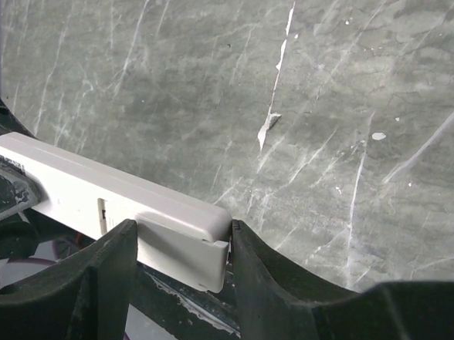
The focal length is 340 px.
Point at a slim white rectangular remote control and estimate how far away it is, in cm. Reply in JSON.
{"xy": [116, 202], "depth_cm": 15.3}
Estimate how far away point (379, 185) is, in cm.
23.2
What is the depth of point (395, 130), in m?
0.222
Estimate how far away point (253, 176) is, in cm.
29.3
